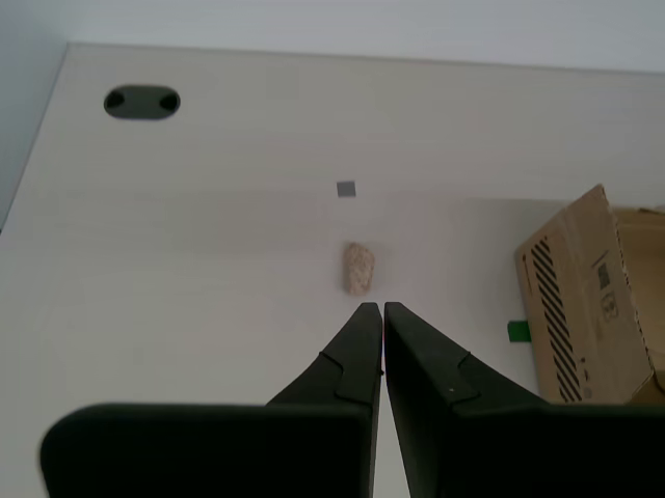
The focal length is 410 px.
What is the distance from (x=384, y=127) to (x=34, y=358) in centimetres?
48.5

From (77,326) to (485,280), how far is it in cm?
45.1

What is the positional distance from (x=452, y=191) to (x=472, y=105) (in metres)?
0.151

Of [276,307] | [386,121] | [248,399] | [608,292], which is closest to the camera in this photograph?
[608,292]

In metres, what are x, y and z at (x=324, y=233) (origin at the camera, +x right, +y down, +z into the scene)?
(-0.019, -0.022, 0.485)

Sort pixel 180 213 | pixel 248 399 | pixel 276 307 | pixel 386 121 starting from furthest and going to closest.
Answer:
pixel 386 121 → pixel 180 213 → pixel 276 307 → pixel 248 399

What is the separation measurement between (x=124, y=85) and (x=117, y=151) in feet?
0.365

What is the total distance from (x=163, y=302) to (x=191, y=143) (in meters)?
0.211

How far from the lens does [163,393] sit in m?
0.405

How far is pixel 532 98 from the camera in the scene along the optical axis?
1.936 feet

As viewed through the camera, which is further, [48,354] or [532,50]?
[532,50]

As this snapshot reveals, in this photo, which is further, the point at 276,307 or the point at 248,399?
the point at 276,307

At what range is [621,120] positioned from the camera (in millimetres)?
582

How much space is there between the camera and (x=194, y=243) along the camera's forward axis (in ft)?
1.540

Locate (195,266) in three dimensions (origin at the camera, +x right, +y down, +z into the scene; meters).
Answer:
(-0.163, 0.015, 0.459)

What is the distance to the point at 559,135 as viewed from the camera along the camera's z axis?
0.566 meters

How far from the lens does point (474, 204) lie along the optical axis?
514 millimetres

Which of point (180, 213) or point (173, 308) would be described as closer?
point (173, 308)

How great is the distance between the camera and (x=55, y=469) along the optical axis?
1.40 inches

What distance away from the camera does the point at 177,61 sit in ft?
1.889

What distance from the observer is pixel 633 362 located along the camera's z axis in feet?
0.974

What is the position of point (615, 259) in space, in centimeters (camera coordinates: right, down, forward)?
(21.7, 0.6, 31.8)

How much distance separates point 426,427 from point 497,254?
0.457 m
